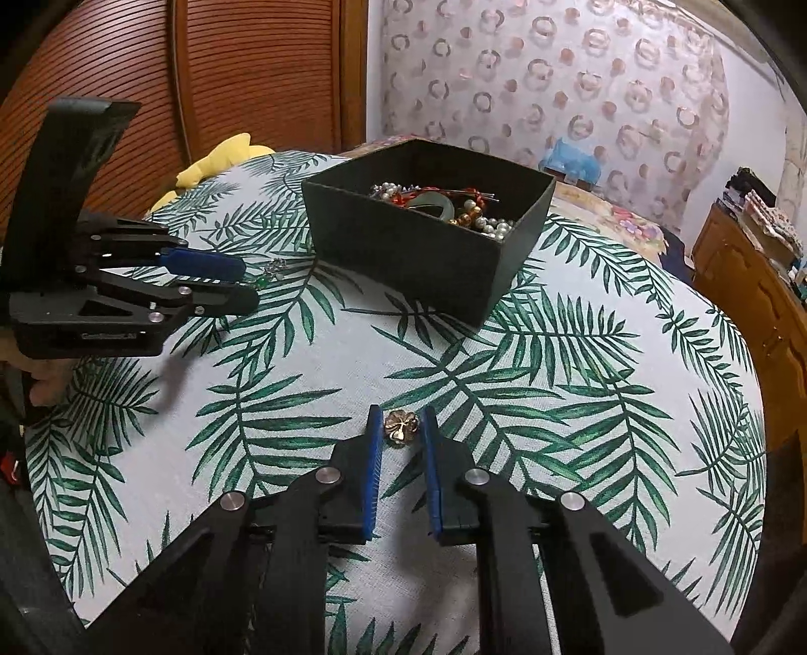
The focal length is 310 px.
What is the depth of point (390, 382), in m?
0.143
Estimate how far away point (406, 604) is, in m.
0.082
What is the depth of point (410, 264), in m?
0.160
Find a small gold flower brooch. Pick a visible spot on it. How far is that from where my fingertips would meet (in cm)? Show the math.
Where the fingertips would meet: at (404, 425), depth ≈ 12.9 cm
Small gold flower brooch: at (400, 427), depth ≈ 12.5 cm
Forward = object depth - fingertip depth = 12.5 - 12.9 = -0.4 cm
Right of the fingertips ≈ -0.2 cm
Down from the fingertips ≈ 0.0 cm
Distance = √(forward² + right² + down²) = √((-0.4)² + (-0.2)² + 0.0²) = 0.4 cm
